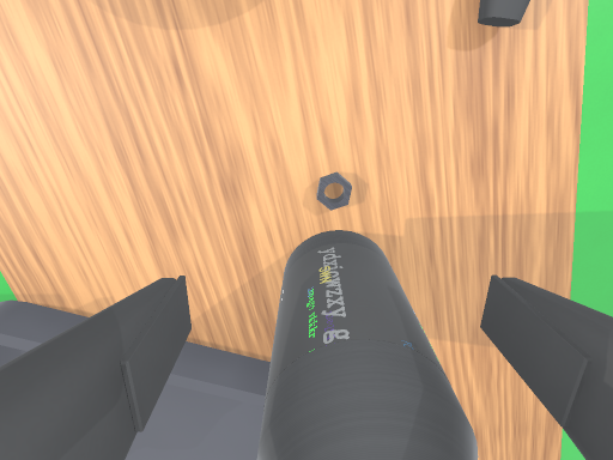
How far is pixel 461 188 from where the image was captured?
0.142 m

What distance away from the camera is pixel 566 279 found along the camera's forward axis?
15.6cm

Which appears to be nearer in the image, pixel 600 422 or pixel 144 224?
pixel 600 422

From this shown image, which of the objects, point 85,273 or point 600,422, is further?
point 85,273

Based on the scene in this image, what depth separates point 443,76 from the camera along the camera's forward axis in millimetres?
127

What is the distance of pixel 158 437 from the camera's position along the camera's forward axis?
188 millimetres

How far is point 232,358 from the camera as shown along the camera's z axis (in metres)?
0.168

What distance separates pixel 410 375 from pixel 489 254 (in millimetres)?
102

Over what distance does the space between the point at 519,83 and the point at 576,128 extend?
0.031m

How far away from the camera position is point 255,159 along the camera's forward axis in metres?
0.138

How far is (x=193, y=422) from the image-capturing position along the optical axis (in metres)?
0.184

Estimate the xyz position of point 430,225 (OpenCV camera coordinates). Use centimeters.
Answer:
(5.3, -0.2, 14.8)

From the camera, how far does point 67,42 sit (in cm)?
12.4

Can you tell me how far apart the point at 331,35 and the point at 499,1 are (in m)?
0.054

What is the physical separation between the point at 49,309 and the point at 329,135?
6.03 inches

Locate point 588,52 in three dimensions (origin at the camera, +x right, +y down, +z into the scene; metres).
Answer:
(0.102, -0.065, 0.124)

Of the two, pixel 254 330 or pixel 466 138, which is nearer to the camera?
pixel 466 138
